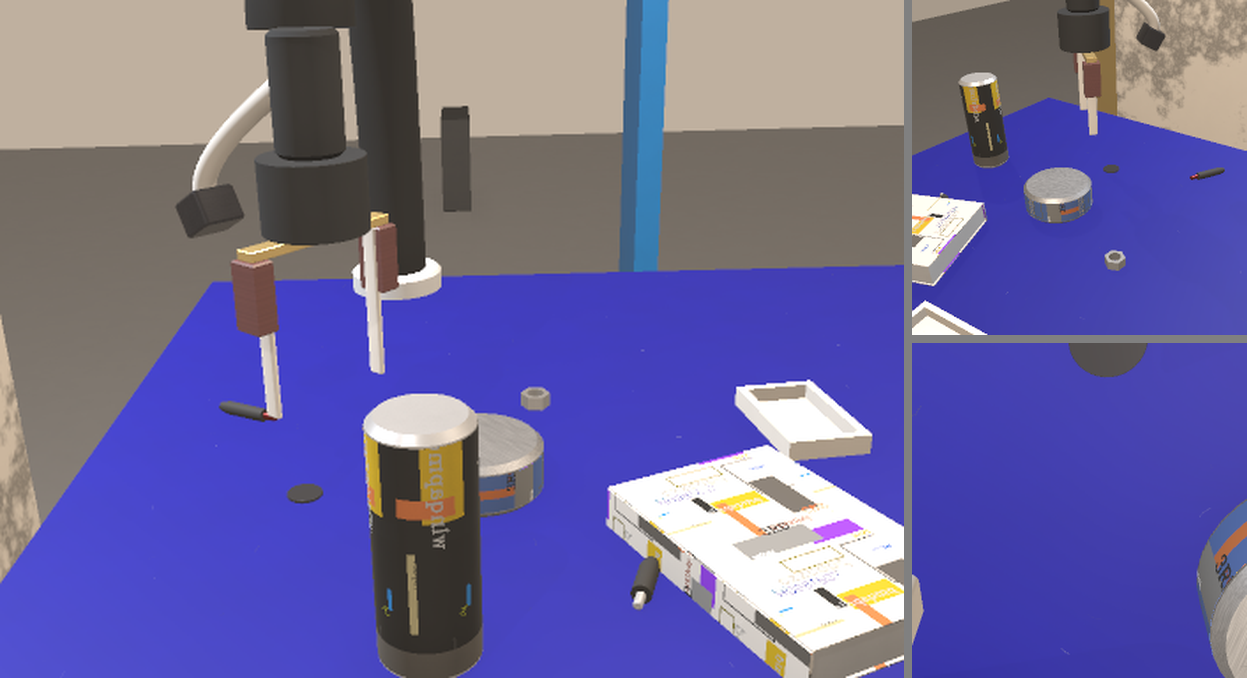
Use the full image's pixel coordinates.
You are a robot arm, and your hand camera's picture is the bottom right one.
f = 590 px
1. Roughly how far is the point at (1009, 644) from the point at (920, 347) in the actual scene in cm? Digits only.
12
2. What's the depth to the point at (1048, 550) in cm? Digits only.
21
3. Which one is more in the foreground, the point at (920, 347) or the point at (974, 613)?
point at (920, 347)
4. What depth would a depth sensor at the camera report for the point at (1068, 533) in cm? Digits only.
21
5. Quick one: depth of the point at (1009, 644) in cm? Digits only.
24
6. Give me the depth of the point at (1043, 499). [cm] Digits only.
20
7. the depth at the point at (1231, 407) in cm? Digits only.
18
